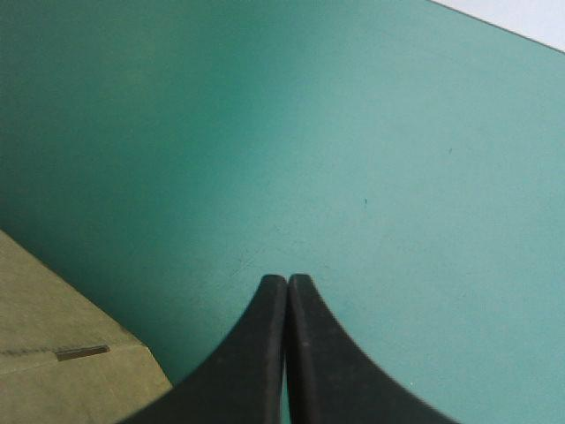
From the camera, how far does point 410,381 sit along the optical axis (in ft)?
1.099

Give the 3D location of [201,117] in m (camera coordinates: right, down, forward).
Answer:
(-0.074, -0.068, 0.406)

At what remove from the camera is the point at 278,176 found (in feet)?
1.276

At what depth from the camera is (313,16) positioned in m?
0.440

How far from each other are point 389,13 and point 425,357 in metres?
0.322

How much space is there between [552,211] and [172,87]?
1.167 ft

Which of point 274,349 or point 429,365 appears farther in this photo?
point 429,365

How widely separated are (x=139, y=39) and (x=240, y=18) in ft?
0.334

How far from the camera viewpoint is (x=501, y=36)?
1.407 feet

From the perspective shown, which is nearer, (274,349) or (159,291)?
(274,349)

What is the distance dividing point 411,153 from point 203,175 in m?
0.188

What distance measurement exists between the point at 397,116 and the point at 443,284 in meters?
0.156

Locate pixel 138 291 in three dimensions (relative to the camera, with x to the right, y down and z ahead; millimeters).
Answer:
(-116, 81, 354)

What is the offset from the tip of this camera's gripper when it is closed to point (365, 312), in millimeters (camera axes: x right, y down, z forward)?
(66, 65, 228)

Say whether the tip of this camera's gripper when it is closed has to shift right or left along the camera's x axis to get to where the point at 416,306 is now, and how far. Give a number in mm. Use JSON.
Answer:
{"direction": "right", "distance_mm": 106}

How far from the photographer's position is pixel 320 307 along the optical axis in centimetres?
9.8

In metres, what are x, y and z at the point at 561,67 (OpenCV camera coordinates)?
(0.266, -0.118, 0.418)

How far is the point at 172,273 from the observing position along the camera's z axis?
36.1cm

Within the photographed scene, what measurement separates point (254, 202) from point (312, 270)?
77mm

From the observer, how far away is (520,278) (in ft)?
1.175

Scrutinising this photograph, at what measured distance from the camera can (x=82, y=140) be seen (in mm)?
397

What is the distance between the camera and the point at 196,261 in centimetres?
36.5

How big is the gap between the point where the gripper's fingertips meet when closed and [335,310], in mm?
242

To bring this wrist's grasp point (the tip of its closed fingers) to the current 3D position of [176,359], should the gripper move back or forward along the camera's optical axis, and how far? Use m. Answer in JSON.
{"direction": "forward", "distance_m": 0.215}
